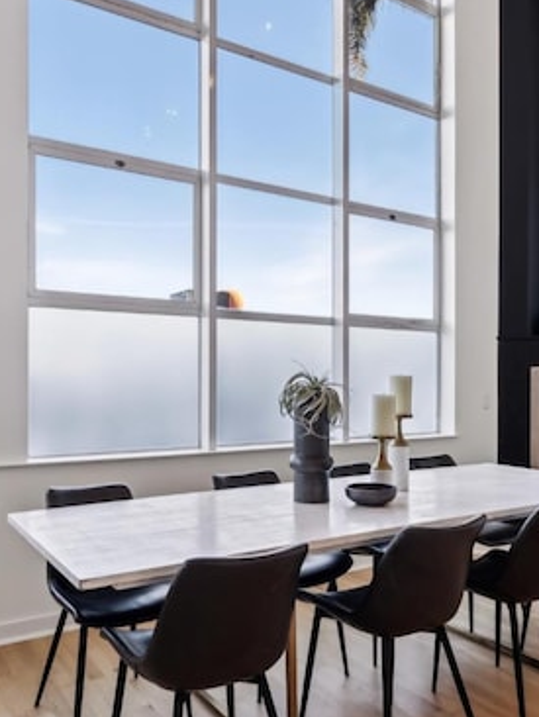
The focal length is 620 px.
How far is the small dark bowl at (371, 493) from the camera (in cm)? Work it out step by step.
Opposite edges: (344, 493), (397, 493)
Physical size ≈ 21.2 cm
Apparent size = 397 − 344 = 53 px
Distance = focal length × physical size / apparent size = 620 × 21.2 / 53 = 248.0 cm
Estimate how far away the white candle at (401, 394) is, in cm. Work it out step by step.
Opposite edges: (401, 374), (401, 418)
Physical size ≈ 19.1 cm
Apparent size = 418 − 374 = 44 px
Distance = focal length × physical size / apparent size = 620 × 19.1 / 44 = 269.1 cm
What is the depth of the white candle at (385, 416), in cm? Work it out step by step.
Opposite edges: (384, 393), (384, 438)
Physical size ≈ 19.2 cm
Apparent size = 438 − 393 = 45 px
Distance = focal length × physical size / apparent size = 620 × 19.2 / 45 = 264.5 cm
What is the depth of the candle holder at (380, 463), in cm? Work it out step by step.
Opposite edges: (382, 437), (381, 482)
Physical size ≈ 19.7 cm
Apparent size = √((382 − 381)² + (482 − 437)²) = 45 px
Distance = focal length × physical size / apparent size = 620 × 19.7 / 45 = 271.4 cm
